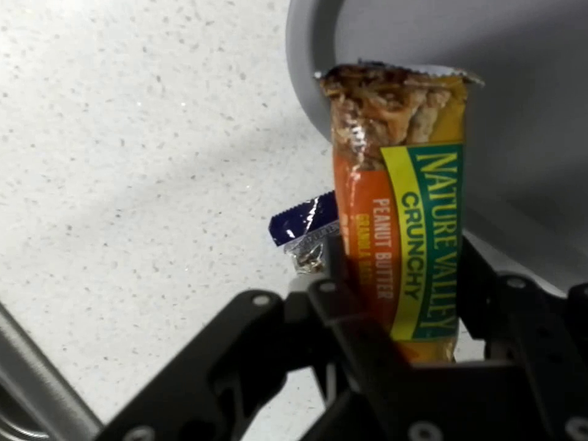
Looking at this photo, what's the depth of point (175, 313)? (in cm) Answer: 28.1 centimeters
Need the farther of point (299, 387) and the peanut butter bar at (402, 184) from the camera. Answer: Point (299, 387)
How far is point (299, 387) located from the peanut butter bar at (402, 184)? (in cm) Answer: 20.6 centimeters
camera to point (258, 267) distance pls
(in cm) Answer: 26.1 centimeters
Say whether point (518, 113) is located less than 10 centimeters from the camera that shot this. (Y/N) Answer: N
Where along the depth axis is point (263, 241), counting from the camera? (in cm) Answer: 25.3 centimeters
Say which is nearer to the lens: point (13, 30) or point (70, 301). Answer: Point (13, 30)
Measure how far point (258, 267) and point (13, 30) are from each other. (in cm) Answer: 16.8 centimeters
